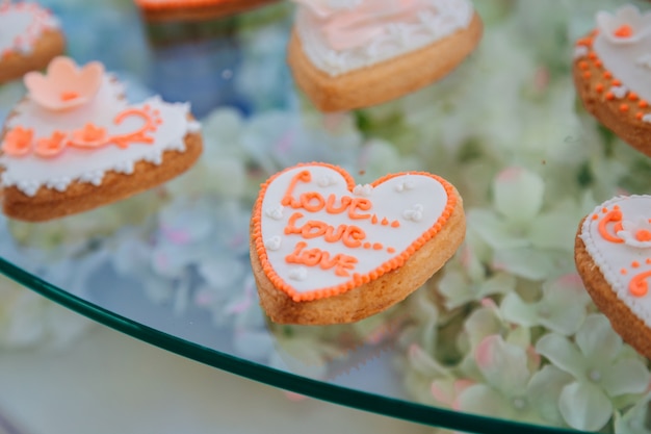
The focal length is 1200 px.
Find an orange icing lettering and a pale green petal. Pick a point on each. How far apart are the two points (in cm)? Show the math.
Orange icing lettering: pixel (321, 259), depth: about 35.6 cm
Pale green petal: pixel (527, 262), depth: about 38.3 cm
Gap in the image plane: about 6.6 cm
Depth gap = 38.3 - 35.6 = 2.7 cm
Total distance = sqrt(gap in the image plane^2 + depth gap^2) = sqrt(6.6^2 + 2.7^2) = 7.1 cm
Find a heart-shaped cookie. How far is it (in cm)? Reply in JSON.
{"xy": [348, 240], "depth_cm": 35.9}
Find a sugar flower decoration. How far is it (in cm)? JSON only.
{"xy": [64, 84], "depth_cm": 43.1}
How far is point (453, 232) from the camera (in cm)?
36.9
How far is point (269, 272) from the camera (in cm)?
35.7
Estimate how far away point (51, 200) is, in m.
0.408
